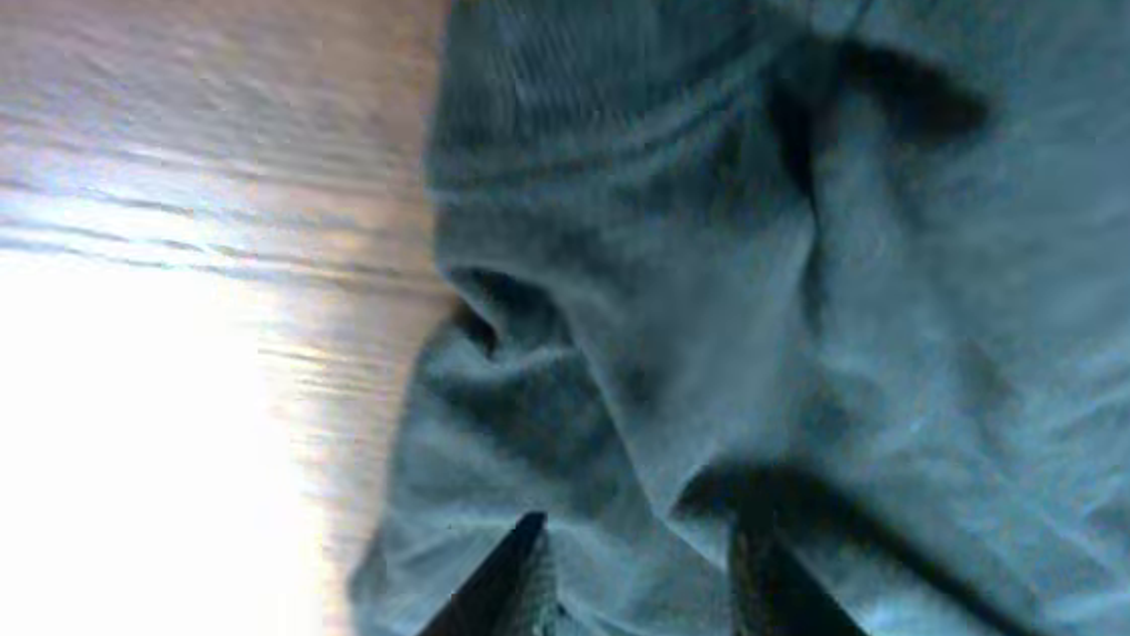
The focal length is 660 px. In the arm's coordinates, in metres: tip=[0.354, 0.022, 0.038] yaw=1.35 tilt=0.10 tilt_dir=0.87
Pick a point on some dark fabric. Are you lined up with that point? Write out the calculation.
Dark fabric: pixel (907, 292)
Where the gripper would land: (623, 373)
Offset right in the image ≈ 0.058 m
Offset up in the image ≈ 0.016 m
Image right, in the arm's axes = (cos(yaw), sin(yaw)) = (cos(1.35), sin(1.35)) = (0.219, 0.976)
Image up, in the arm's axes = (-sin(yaw), cos(yaw)) = (-0.976, 0.219)
Move = offset right × image right + offset up × image up = 0.058 × (0.219, 0.976) + 0.016 × (-0.976, 0.219) = (-0.003, 0.060) m
Target = tip + move = (0.354, 0.022) + (-0.003, 0.060) = (0.351, 0.082) m
Length of the move = √((-0.003)² + 0.060²) = 0.060 m
Lined up (within 0.02 m)? 0.060 ≥ 0.02, so no
